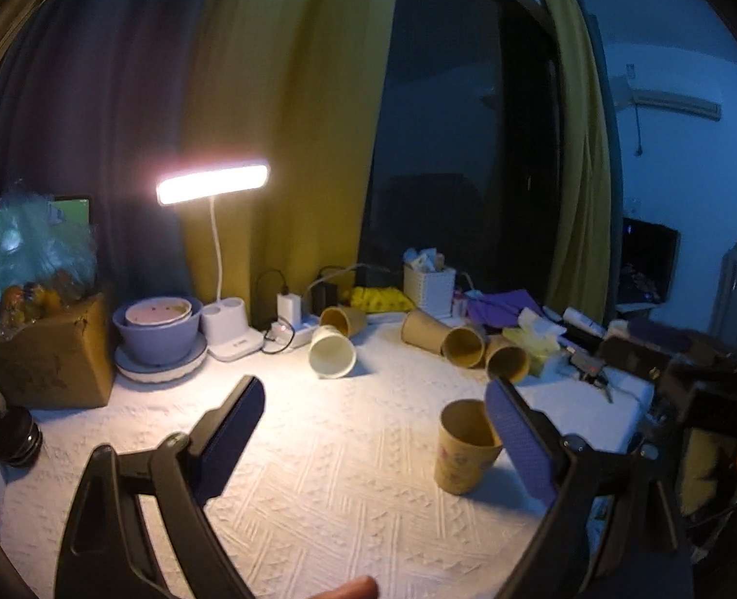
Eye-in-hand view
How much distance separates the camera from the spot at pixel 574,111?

Seen from the camera, the spot at pixel 574,111 lies at a depth of 82.9 centimeters.

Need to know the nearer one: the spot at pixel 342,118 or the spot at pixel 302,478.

Of the spot at pixel 302,478 and the spot at pixel 342,118, the one nearer the lens is the spot at pixel 302,478.

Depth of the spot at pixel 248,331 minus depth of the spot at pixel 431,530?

From the viewpoint, the spot at pixel 248,331 is farther than the spot at pixel 431,530 by approximately 32.7 centimeters.

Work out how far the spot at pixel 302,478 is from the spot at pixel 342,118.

Between the spot at pixel 302,478 and the spot at pixel 342,118, the distance is 57.4 centimeters.

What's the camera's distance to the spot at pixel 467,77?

From the viewpoint of this photo, the spot at pixel 467,77 is 93.0 centimeters away.

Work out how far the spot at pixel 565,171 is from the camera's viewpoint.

In camera coordinates, the spot at pixel 565,171 has a depth of 94.4 centimeters.

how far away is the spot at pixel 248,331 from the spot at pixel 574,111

The spot at pixel 248,331 lies at a distance from the spot at pixel 574,111 of about 140.6 centimeters.

